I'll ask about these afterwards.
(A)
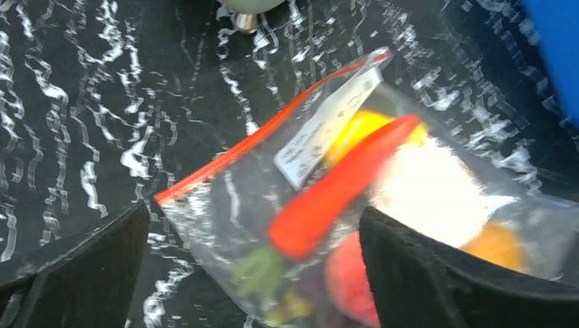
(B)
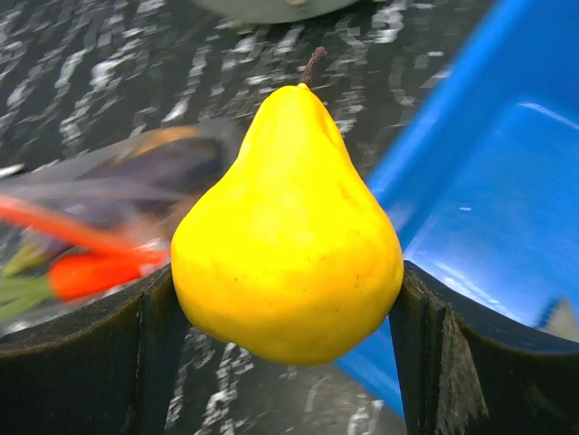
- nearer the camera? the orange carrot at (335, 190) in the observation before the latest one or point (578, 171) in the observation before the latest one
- the orange carrot at (335, 190) in the observation before the latest one
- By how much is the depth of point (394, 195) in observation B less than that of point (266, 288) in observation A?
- 2.1 inches
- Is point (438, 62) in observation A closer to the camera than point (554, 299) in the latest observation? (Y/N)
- N
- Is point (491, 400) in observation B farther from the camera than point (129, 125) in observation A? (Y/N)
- N
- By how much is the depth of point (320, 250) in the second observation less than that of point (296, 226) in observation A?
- 7.5 inches
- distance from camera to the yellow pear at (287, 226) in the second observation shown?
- approx. 4.0 inches
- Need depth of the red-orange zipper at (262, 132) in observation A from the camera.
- approx. 14.2 inches
